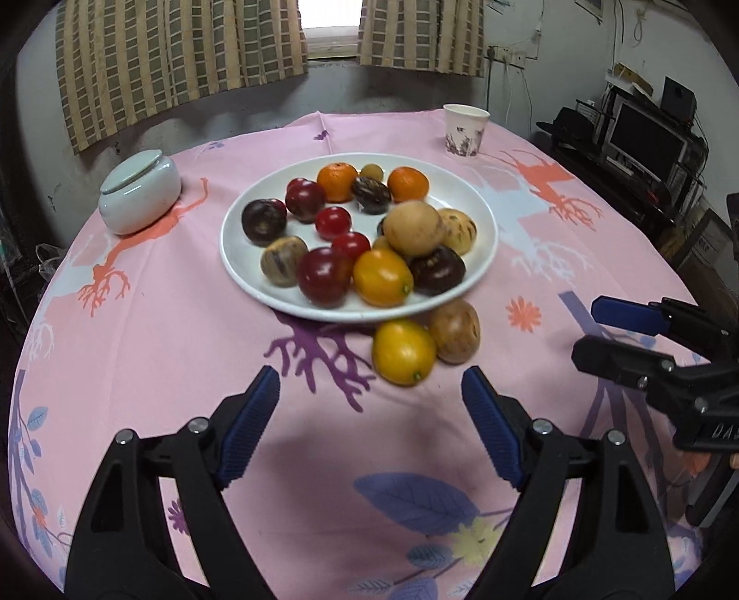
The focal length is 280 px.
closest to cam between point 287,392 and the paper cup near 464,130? point 287,392
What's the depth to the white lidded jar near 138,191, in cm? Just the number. 25.6
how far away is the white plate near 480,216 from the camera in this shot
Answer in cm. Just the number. 25.4
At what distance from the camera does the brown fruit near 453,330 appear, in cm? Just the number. 16.8
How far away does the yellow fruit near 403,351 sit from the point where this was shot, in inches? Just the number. 6.1
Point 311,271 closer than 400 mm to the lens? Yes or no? Yes.
